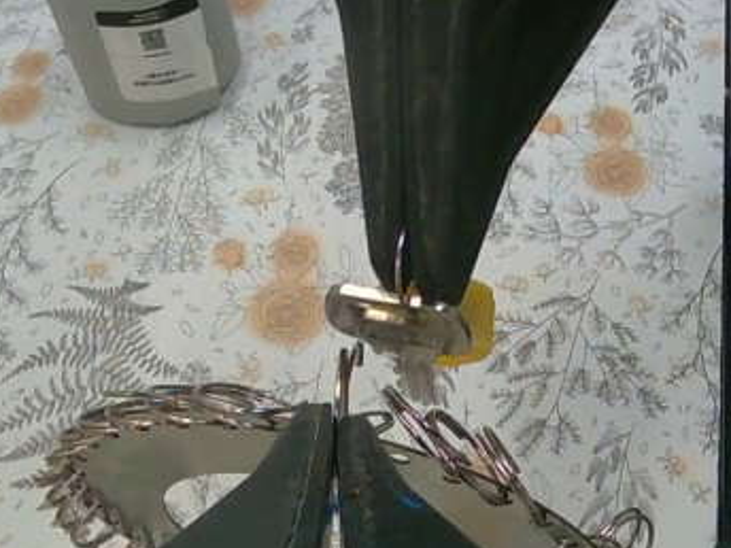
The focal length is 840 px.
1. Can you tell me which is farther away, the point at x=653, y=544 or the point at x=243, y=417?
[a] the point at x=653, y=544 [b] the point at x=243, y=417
a
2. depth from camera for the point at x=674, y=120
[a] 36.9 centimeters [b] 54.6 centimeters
b
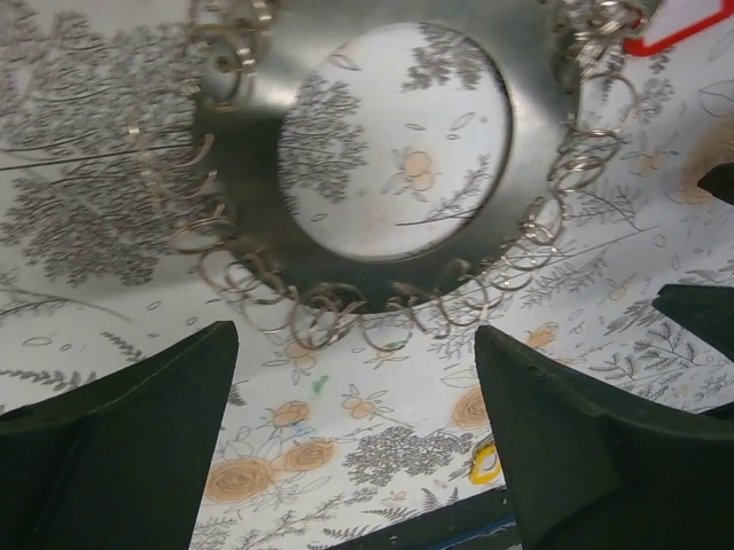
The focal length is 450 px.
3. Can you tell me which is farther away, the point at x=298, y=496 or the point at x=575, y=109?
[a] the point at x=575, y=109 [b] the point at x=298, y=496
b
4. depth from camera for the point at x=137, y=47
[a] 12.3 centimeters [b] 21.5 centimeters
a
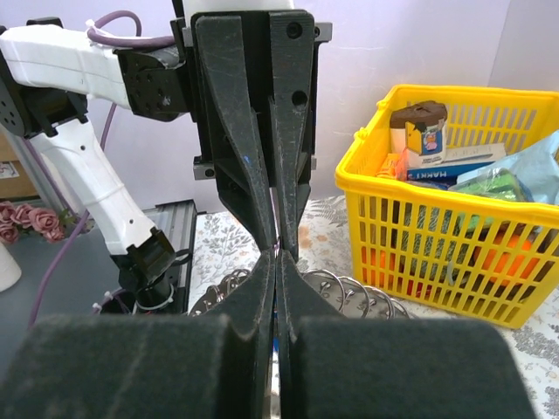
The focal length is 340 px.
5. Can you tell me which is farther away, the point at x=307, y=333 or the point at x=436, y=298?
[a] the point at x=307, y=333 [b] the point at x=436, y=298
b
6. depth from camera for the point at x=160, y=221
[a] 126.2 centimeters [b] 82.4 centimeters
b
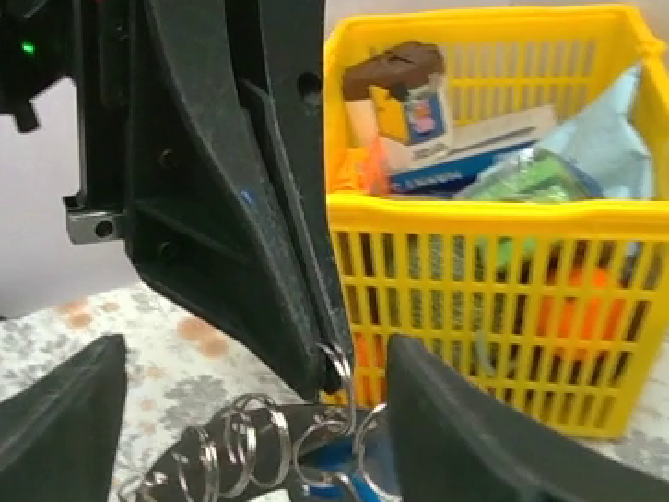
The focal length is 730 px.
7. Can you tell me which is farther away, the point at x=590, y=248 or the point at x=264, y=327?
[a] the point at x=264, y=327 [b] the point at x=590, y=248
b
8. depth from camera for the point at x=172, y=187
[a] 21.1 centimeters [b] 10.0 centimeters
a
